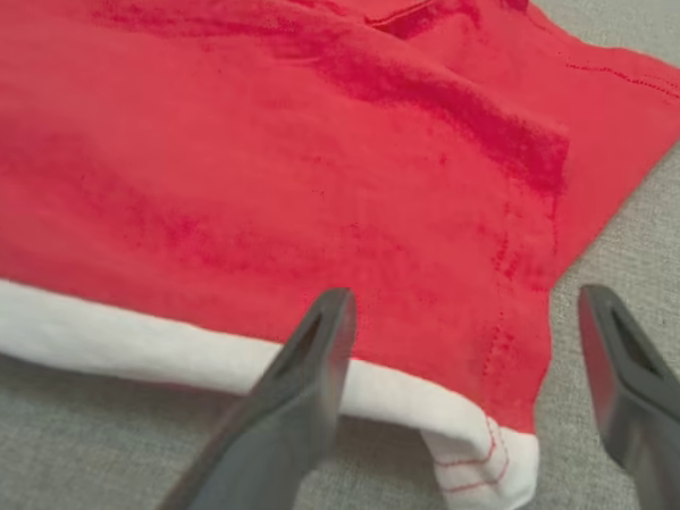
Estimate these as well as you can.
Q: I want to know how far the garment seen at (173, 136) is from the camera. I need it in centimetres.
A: 18.6
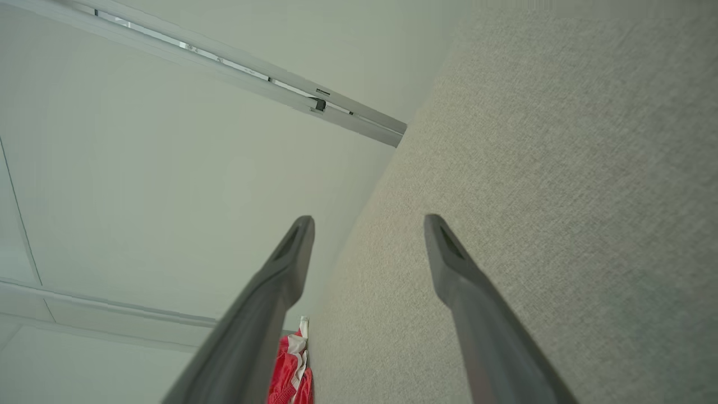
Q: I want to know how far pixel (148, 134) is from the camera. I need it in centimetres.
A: 71.8
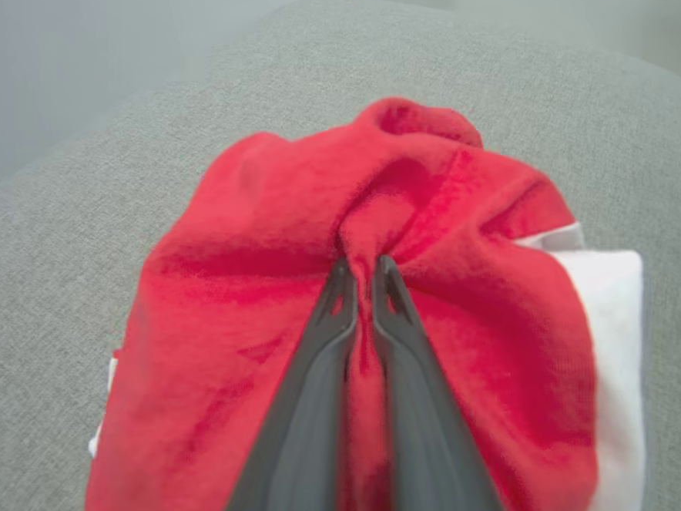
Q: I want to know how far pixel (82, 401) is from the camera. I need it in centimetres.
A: 15.5
